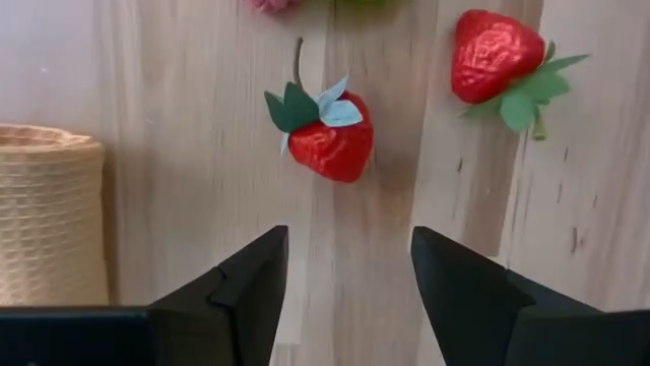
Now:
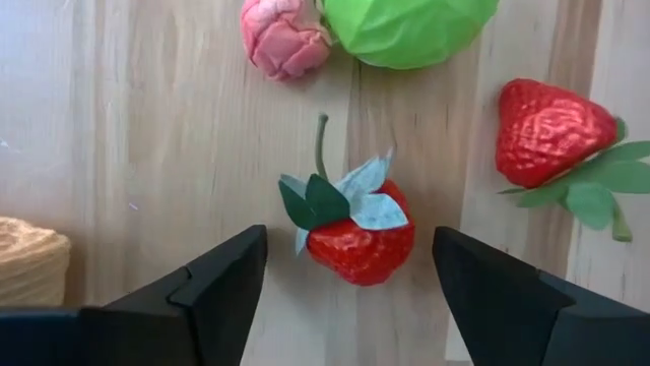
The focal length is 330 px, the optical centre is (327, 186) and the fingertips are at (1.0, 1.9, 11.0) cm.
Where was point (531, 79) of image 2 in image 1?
[482, 9]
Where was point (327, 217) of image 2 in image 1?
[302, 120]
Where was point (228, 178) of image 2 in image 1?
[225, 97]
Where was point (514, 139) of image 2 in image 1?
[460, 60]
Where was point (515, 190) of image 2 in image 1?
[467, 109]
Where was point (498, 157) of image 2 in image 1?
[452, 79]
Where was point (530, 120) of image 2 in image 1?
[472, 42]
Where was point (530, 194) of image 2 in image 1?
[476, 109]
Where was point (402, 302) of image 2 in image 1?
[372, 202]
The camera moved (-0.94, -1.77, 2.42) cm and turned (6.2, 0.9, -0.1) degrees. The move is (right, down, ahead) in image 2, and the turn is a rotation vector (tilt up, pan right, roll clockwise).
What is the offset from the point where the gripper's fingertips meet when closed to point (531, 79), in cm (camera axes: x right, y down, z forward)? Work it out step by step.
Match in image 1: (482, 9)
Lens distortion: small
Without the rotation = (482, 9) rotated by (-6.2, -0.9, 0.1) degrees = (469, 54)
Disparity in x = 469 - 531 = -62 px
Pixels from centre = 469 - 327 = 142 px
Depth = (focal length × move right - pixels from centre × move ahead) / disparity = (330 × (-0.94) - 142 × 2.42) / (-62) = (-310.2 - 343.64) / (-62) = -653.84 / (-62) = 10.5 cm
Right of the camera = (x - centre x) × depth / focal length = (531 - 327) × 10.5 / 330 = 6.5 cm
Down from the camera = (y - centre y) × depth / focal length = (79 - 186) × 10.5 / 330 = -3.4 cm
Offset = (right, down, depth) - fingertips = (6.5, -3.4, 10.5) - (1.0, 1.9, 11.0) = (5.5, -5.3, -0.5) cm
Is that point where the fingertips would close? no
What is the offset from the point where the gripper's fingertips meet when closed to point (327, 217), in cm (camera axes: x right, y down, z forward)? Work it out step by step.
Match in image 1: (302, 120)
Lens distortion: small
Without the rotation = (302, 120) rotated by (-6.2, -0.9, 0.1) degrees = (297, 156)
Disparity in y = 156 - 217 = -61 px
Pixels from centre = 156 - 186 = -30 px
Depth = (focal length × move down - pixels from centre × move ahead) / disparity = (330 × (-1.77) - (-30) × 2.42) / (-61) = (-584.1 - (-72.6)) / (-61) = -511.5 / (-61) = 8.4 cm
Right of the camera = (x - centre x) × depth / focal length = (327 - 327) × 8.4 / 330 = 0.0 cm
Down from the camera = (y - centre y) × depth / focal length = (217 - 186) × 8.4 / 330 = 0.8 cm
Offset = (right, down, depth) - fingertips = (0.0, 0.8, 8.4) - (1.0, 1.9, 11.0) = (-1.0, -1.1, -2.6) cm
Is that point where the fingertips would close? no
